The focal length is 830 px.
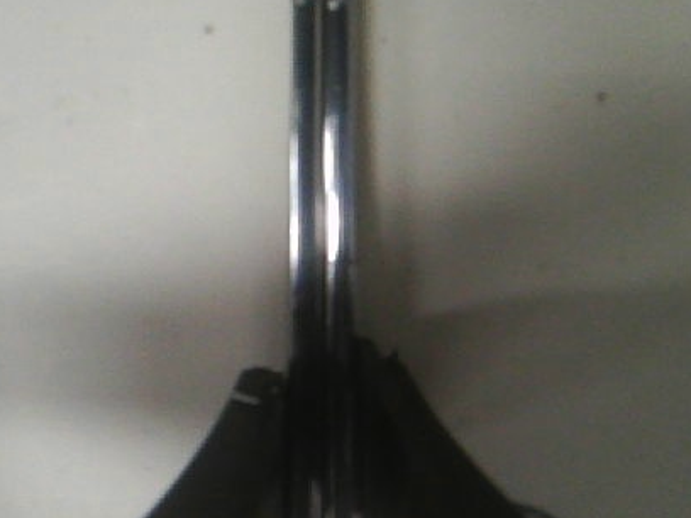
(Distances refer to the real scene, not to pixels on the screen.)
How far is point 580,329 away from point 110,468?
0.08 meters

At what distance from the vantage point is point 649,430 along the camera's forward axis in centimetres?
12.7

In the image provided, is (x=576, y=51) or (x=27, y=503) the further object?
(x=27, y=503)

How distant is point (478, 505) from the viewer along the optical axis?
0.08m

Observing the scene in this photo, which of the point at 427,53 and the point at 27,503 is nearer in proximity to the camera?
the point at 427,53

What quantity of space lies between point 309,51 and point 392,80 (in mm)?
12

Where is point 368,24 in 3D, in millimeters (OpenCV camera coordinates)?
(3, -33, 115)

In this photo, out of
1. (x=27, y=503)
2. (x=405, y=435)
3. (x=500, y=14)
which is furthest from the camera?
(x=27, y=503)

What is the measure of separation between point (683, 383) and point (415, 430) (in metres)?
0.05

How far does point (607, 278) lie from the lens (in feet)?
0.40

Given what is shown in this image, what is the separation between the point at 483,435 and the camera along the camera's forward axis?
0.13 metres

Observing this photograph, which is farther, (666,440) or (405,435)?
(666,440)

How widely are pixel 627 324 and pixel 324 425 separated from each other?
47mm

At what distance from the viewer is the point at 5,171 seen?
0.12 metres

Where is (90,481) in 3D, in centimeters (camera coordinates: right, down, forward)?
(-4.1, 3.6, 13.5)

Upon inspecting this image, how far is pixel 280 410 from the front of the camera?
4.01 inches

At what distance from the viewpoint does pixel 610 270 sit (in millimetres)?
121

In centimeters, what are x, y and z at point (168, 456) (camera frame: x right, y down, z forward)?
(-2.8, 3.1, 13.3)

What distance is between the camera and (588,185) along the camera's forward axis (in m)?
0.12

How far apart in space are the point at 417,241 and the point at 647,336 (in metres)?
0.04

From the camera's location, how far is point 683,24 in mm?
112

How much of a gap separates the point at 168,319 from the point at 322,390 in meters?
0.03

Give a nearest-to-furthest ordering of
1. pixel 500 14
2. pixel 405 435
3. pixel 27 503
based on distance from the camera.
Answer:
pixel 405 435 < pixel 500 14 < pixel 27 503
